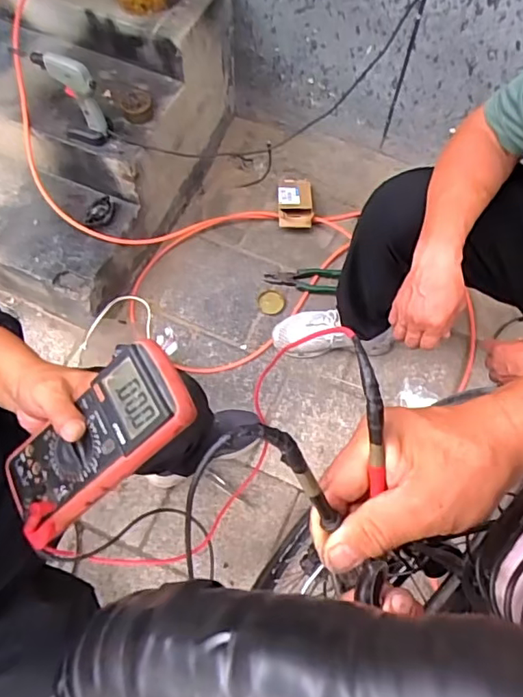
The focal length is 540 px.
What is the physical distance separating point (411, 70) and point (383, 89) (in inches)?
3.06

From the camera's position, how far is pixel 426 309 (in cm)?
74.1

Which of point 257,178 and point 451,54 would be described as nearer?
point 451,54

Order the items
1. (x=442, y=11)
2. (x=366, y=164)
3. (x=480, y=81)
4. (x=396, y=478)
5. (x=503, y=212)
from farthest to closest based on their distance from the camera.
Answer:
(x=366, y=164), (x=480, y=81), (x=442, y=11), (x=503, y=212), (x=396, y=478)

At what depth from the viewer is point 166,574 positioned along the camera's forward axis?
1060mm

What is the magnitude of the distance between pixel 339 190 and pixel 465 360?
541 mm

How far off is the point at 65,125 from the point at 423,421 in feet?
3.48

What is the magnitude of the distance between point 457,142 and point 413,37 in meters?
0.50

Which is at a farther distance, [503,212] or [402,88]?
[402,88]

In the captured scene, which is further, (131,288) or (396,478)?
(131,288)

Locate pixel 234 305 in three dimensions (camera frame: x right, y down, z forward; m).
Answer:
(-0.065, -0.103, 1.311)

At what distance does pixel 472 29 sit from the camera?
1.08 meters

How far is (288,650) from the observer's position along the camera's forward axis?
0.11 meters

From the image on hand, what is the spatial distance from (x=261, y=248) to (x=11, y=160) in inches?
23.88

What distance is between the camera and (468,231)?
0.75 meters

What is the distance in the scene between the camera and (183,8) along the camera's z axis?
1089mm

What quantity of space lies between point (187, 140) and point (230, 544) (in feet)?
3.02

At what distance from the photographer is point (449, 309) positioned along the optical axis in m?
0.74

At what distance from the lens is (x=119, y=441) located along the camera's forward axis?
1.456 feet

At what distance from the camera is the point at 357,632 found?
10.3cm

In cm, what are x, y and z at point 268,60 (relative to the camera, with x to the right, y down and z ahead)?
(1.5, -68.3, 129.1)

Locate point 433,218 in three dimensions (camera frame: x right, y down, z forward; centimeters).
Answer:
(24.0, -18.1, 75.9)

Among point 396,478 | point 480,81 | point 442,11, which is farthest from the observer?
point 480,81
